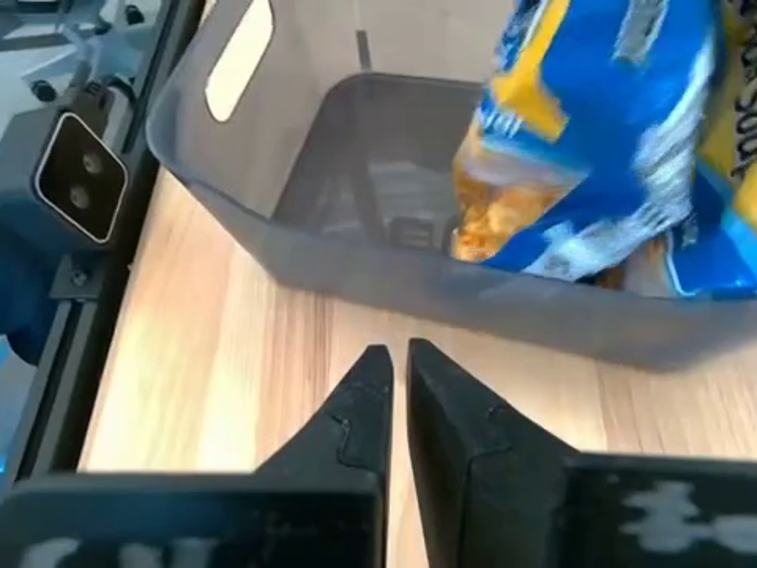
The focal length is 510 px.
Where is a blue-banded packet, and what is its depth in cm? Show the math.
Location: (574, 158)
Edges: (476, 113), (694, 149)
Size in pixels = sqrt((694 - 476)**2 + (149 - 113)**2) = 221 px
Physical size ~ 5.2 cm
Distance from the camera = focal length * physical size / size in pixels = 510 * 5.2 / 221 = 12.0 cm
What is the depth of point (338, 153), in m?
0.241
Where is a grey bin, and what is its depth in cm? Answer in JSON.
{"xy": [316, 172], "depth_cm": 23.9}
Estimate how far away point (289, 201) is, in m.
0.235
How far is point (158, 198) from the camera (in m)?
0.250
